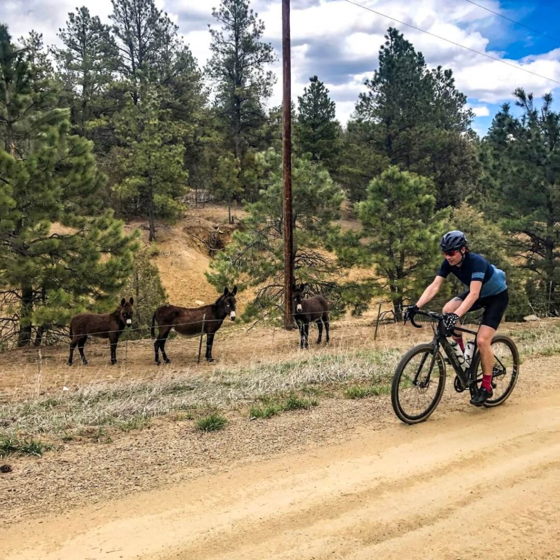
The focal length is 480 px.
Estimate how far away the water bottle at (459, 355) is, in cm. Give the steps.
Edge pixels: (451, 339), (465, 369)
True size ≈ 38.4 cm
Size in the image = sqrt((465 - 451)^2 + (369 - 339)^2) = 33 px
Distance = focal length * true size / size in the image = 480 * 38.4 / 33 = 558.5 cm
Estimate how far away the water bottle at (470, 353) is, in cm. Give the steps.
Edge pixels: (471, 340), (466, 362)
True size ≈ 27.3 cm
Size in the image = sqrt((471 - 466)^2 + (362 - 340)^2) = 23 px
Distance = focal length * true size / size in the image = 480 * 27.3 / 23 = 569.7 cm
